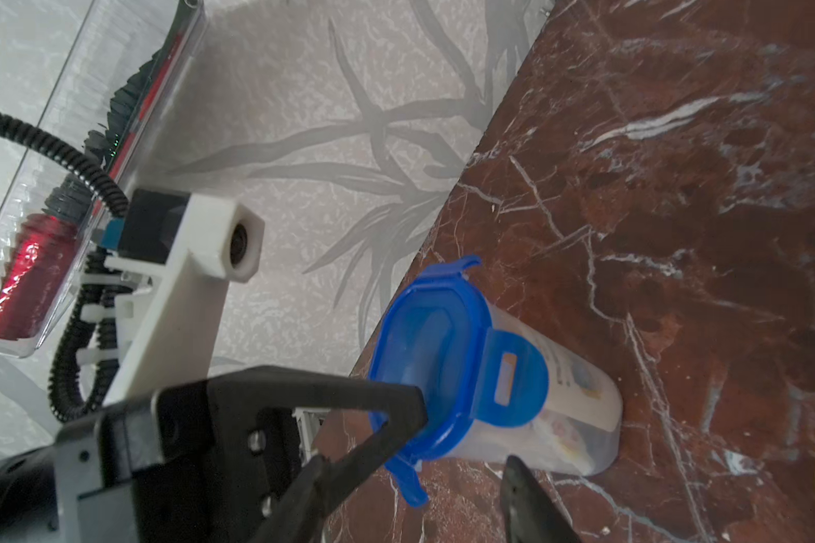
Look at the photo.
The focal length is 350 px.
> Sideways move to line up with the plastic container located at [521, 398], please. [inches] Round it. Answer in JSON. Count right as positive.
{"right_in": 2}
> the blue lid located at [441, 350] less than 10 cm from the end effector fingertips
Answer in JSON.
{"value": true}
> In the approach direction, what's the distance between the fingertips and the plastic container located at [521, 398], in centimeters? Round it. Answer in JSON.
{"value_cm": 5}
